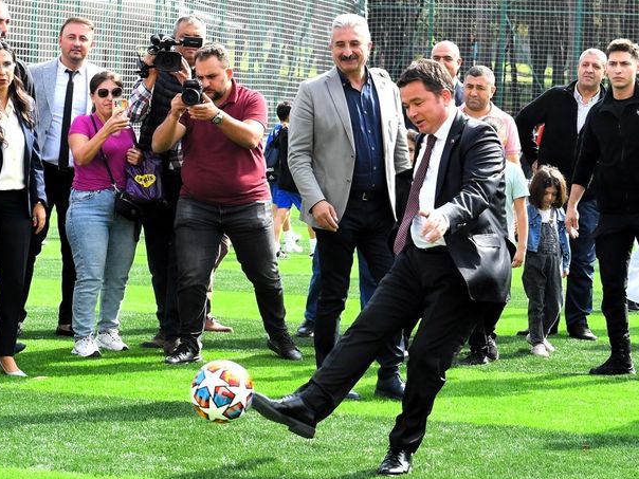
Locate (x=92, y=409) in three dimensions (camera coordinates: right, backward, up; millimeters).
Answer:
(-1223, -6873, -918)

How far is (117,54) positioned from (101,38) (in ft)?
1.56

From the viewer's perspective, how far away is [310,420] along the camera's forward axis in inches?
220

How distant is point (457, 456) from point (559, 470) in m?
0.50

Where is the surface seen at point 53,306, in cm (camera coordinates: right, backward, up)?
(-230, -1102, -58)

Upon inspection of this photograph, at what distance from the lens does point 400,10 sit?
110 ft

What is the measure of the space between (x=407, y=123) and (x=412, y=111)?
4183 millimetres

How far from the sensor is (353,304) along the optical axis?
1171cm

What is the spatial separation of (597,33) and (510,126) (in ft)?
84.6

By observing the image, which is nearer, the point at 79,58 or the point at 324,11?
the point at 79,58

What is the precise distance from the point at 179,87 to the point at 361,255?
1.79 meters

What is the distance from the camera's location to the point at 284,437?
629cm

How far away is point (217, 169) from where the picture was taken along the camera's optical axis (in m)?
8.14

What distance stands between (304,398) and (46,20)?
14349mm

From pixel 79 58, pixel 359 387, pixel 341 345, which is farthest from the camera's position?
pixel 79 58

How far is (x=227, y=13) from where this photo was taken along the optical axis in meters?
23.6

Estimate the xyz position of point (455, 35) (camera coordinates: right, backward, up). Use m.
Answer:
(3.60, -33.70, 5.41)

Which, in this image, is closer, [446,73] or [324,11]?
[446,73]

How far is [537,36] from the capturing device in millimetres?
33730

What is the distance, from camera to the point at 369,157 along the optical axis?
7.43 m

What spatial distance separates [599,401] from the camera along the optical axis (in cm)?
741

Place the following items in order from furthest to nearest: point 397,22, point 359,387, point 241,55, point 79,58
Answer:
point 397,22 > point 241,55 > point 79,58 > point 359,387

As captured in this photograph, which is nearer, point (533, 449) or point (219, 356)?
point (533, 449)
